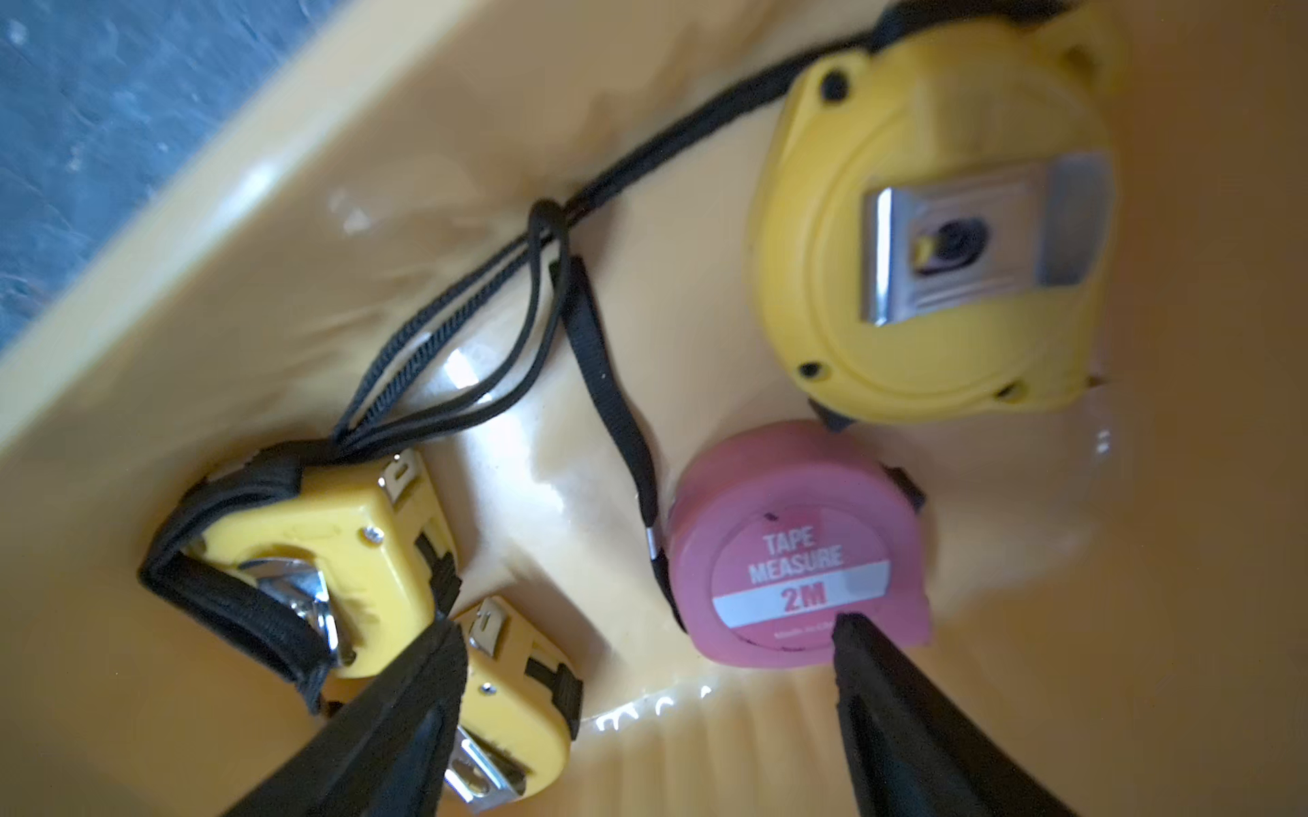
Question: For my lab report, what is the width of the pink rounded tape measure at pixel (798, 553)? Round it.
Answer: 6 cm

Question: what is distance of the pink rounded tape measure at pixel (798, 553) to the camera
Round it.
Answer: 10 cm

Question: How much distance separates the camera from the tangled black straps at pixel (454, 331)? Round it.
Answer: 10 cm

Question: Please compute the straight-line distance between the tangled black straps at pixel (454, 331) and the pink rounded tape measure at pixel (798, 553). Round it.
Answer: 9 cm

